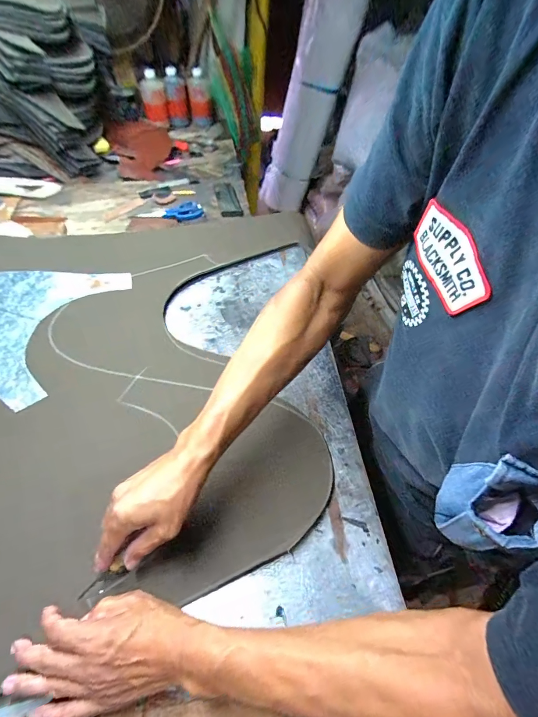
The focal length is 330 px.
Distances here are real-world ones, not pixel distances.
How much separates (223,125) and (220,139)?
134 mm

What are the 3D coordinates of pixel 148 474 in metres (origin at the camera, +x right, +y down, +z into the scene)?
(-0.124, 0.120, 0.345)

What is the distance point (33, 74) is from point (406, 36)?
72.61 inches

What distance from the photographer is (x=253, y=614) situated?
13.98 inches

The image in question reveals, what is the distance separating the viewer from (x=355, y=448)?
467 mm

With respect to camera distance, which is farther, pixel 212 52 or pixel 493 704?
pixel 212 52

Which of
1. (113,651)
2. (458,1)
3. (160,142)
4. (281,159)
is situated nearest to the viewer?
(458,1)

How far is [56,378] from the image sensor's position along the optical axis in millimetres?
508

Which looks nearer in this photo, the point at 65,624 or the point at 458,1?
the point at 458,1

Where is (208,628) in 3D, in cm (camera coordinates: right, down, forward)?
(-5.4, 24.4, 30.1)

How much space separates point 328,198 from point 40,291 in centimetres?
190.9

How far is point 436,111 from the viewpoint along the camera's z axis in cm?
21.4

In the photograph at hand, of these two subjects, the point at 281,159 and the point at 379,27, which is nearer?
the point at 379,27

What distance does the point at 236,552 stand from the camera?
38.5 cm

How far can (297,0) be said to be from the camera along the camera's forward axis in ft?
5.390

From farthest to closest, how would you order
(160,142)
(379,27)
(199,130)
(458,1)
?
(379,27)
(199,130)
(160,142)
(458,1)

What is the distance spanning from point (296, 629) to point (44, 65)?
1115mm

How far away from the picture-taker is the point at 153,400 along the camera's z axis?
51.6 cm

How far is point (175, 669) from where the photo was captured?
28.6 centimetres

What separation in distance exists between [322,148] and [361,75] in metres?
0.453

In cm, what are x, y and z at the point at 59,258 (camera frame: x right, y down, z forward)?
(-43.9, -21.1, 70.1)

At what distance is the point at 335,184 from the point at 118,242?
5.675 feet

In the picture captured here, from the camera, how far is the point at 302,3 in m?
1.646
